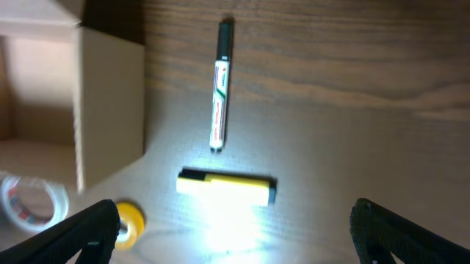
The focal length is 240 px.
If the tape roll located at (131,215) should be pushed toward the yellow highlighter located at (248,190), do the fingers go on its left or right side in the camera image?

left

Turn the picture a quarter turn counterclockwise: would the yellow highlighter located at (248,190) be below or above the tape roll located at (131,215)?

above

